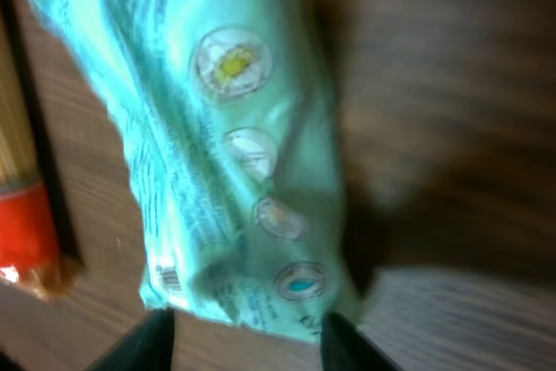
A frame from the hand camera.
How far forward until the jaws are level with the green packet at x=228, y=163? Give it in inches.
0.2 inches.
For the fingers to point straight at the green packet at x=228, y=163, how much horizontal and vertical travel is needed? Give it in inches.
0.2 inches left, then 1.7 inches up.
